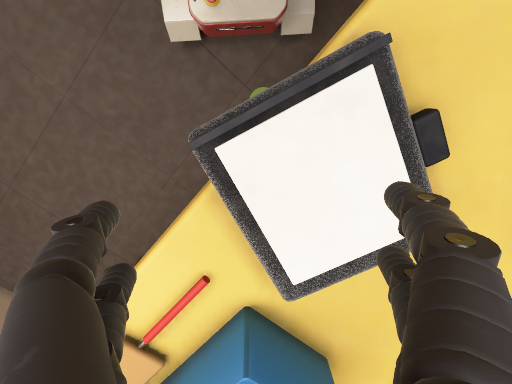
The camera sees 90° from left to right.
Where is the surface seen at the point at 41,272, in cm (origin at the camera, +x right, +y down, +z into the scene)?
(-5.9, 2.2, 6.9)

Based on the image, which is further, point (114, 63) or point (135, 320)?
point (114, 63)

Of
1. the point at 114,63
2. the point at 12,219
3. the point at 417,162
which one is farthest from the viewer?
the point at 12,219

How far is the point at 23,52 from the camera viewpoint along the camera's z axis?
3.089 feet

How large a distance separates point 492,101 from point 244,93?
2.632 feet

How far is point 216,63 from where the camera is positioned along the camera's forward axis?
970 mm

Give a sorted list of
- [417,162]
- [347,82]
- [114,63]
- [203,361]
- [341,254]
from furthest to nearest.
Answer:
[114,63] → [203,361] → [341,254] → [417,162] → [347,82]

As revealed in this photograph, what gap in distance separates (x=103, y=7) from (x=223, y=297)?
1067 millimetres

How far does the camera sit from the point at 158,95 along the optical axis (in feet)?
3.294

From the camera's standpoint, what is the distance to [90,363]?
46 millimetres

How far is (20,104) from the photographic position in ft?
3.289

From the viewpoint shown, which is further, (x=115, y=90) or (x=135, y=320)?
(x=115, y=90)

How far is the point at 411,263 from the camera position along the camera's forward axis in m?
0.124

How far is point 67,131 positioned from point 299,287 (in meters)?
1.136

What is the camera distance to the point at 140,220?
1.188 meters

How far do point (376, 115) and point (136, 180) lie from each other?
1.062 metres

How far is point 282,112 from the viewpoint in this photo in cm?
29.1

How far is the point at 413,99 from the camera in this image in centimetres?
34.7

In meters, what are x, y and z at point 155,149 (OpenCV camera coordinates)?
(-0.425, -0.180, 1.077)

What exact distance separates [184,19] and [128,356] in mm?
916

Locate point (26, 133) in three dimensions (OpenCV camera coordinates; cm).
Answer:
(-93.9, -23.9, 104.1)

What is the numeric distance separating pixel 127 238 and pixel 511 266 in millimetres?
1318

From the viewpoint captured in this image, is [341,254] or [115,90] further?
[115,90]
